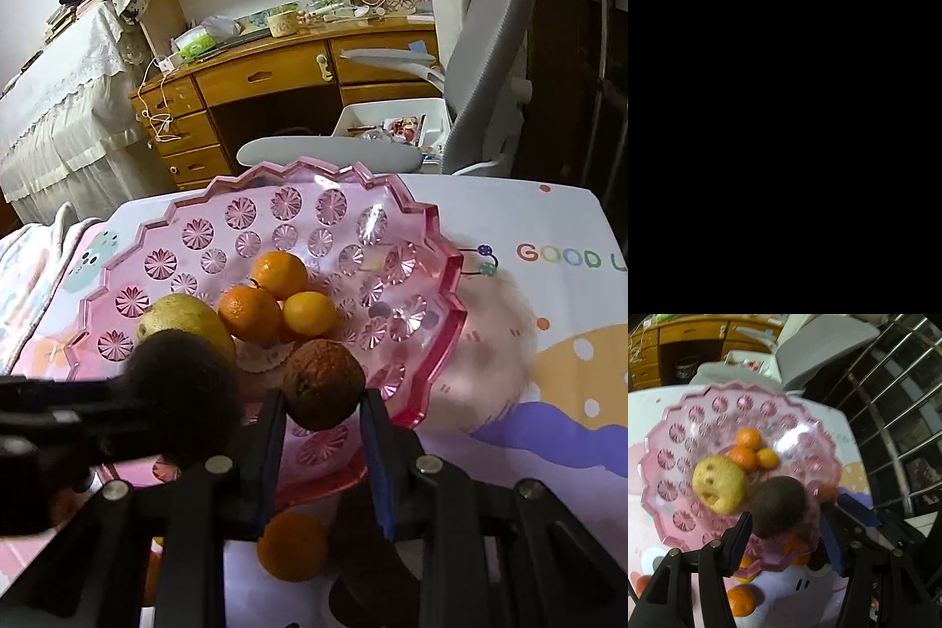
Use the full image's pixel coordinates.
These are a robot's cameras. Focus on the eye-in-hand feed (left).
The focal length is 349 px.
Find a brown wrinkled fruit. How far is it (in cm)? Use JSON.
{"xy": [323, 383], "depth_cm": 11.4}
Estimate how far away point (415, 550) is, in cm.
15.3
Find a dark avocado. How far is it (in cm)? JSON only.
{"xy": [185, 394], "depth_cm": 10.8}
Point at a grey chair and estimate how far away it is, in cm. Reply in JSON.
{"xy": [486, 59], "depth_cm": 27.8}
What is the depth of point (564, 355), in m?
0.195
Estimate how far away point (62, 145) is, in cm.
117.5
